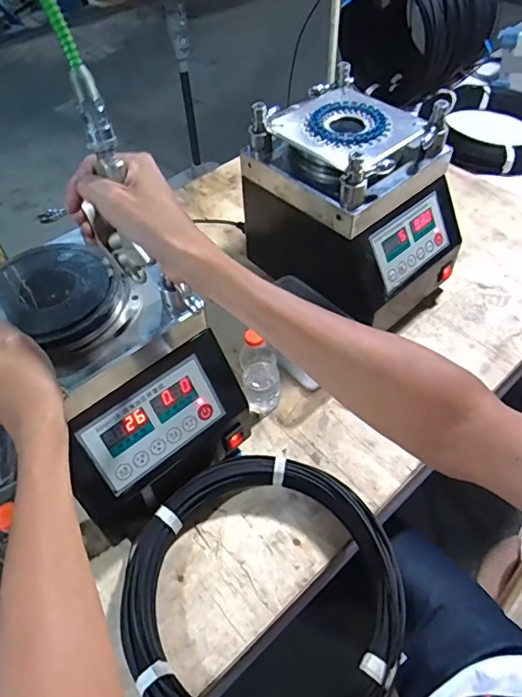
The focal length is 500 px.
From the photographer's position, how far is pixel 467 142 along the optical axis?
3.607ft

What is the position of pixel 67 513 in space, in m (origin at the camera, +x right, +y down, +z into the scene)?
(-0.136, 0.116, 0.351)

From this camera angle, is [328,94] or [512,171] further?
[512,171]

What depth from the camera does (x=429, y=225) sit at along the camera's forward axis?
746mm

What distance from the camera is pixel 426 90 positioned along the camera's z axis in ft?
4.266

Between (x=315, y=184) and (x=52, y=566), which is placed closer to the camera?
(x=52, y=566)

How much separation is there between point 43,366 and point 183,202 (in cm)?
71.1

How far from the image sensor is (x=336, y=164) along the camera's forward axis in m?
0.665

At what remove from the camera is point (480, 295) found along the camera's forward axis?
0.855m

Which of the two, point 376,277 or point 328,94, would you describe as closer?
point 376,277

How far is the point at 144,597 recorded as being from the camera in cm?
53.3

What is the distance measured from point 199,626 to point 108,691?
0.297 m

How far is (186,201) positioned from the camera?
3.419 ft

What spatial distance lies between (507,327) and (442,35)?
0.819 meters

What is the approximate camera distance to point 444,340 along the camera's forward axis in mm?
795

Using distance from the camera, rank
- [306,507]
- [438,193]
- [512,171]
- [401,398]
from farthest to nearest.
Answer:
[512,171]
[438,193]
[306,507]
[401,398]

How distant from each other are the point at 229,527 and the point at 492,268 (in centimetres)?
64.3

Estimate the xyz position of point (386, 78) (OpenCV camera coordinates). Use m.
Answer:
(0.341, -0.732, 1.340)

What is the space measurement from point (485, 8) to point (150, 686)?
1546 millimetres

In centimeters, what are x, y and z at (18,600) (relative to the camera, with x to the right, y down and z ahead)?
(-14.2, 14.7, 29.2)

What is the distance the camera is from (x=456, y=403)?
0.364 m

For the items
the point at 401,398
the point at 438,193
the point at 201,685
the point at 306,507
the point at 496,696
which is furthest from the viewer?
the point at 438,193

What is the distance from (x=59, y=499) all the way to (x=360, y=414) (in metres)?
0.236
